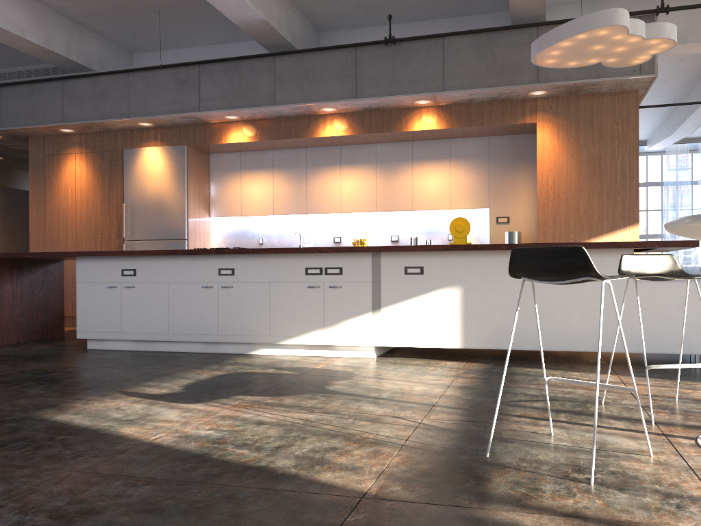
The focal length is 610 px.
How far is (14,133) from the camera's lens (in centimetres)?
846

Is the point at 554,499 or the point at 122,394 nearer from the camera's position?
the point at 554,499

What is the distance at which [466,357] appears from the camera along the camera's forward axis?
207 inches

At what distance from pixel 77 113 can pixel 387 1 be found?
13.9ft

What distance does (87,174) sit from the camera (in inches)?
332

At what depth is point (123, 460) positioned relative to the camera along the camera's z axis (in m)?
2.38

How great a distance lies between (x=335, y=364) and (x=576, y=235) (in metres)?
3.40

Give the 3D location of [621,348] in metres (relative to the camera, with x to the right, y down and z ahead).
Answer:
(1.90, 0.56, 4.69)

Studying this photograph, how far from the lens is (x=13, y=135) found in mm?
8592

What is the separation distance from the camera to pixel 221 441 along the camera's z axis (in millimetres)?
2646

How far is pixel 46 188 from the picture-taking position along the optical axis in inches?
338

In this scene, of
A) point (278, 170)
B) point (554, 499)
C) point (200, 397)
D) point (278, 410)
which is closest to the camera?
point (554, 499)

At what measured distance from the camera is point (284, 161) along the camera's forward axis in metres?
8.26

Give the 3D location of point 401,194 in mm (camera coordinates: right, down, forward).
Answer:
(325, -1062, 7848)

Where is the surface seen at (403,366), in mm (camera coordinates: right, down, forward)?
(215, 708, 4779)

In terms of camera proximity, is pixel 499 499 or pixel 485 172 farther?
pixel 485 172

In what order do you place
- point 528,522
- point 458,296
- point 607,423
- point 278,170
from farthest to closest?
point 278,170
point 458,296
point 607,423
point 528,522

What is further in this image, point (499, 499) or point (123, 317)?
point (123, 317)

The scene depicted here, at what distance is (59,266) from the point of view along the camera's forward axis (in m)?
7.16

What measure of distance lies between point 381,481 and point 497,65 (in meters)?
5.46

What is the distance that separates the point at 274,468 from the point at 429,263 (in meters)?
3.03

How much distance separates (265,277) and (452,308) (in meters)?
1.70

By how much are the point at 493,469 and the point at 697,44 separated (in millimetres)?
6686
